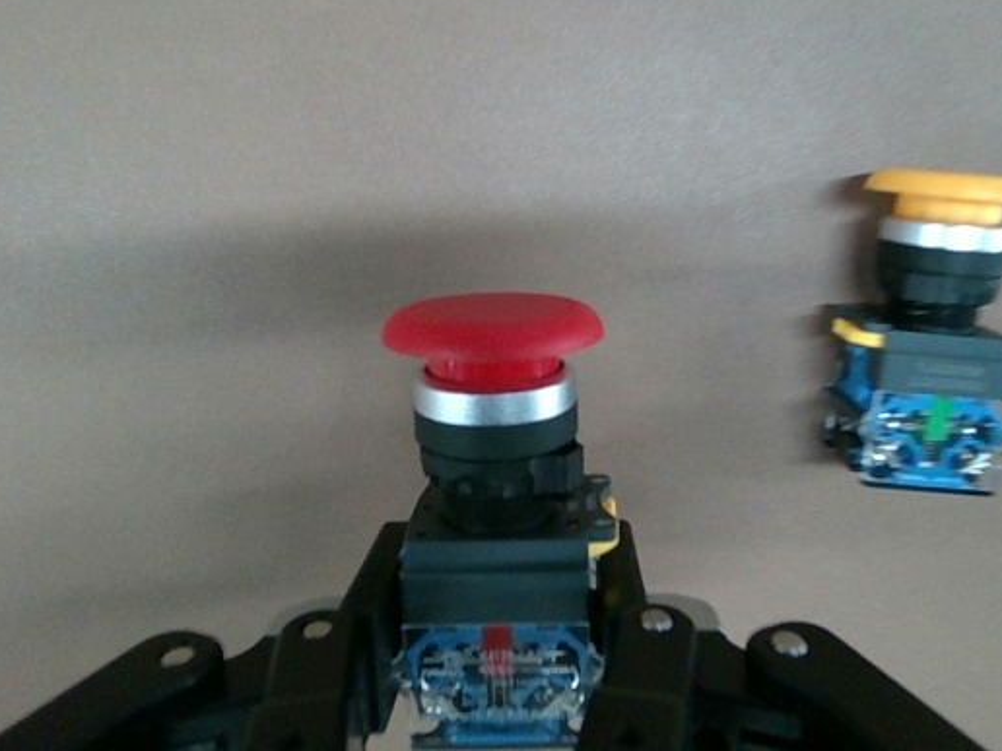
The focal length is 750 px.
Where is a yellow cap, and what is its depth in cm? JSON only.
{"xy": [935, 196], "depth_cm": 17.3}
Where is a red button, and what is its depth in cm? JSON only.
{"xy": [486, 342], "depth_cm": 12.7}
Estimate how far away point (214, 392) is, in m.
0.203
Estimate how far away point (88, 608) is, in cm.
21.0
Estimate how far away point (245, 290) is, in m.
0.199
